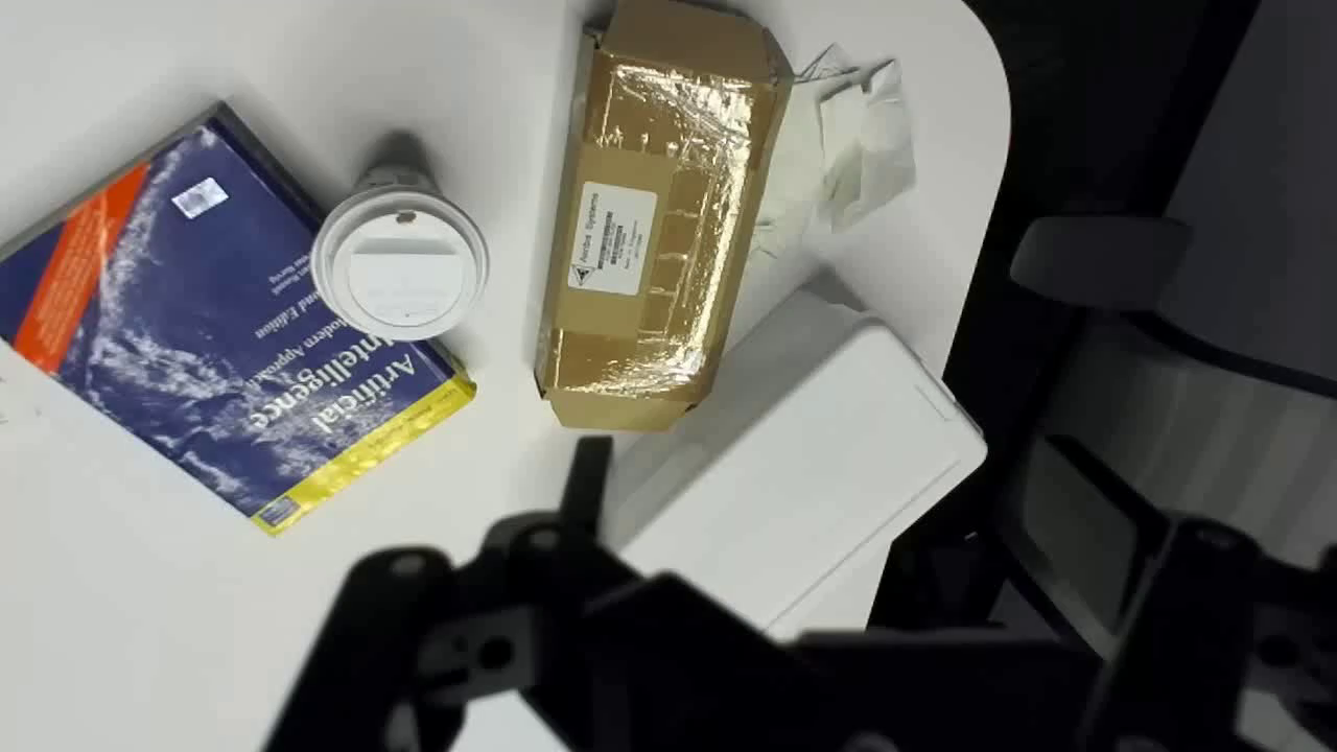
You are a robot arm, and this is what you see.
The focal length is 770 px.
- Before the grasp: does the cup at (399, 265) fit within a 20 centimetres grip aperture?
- Yes
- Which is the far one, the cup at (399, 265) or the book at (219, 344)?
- It would be the book.
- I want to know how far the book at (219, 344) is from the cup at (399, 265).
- ~16.7 centimetres
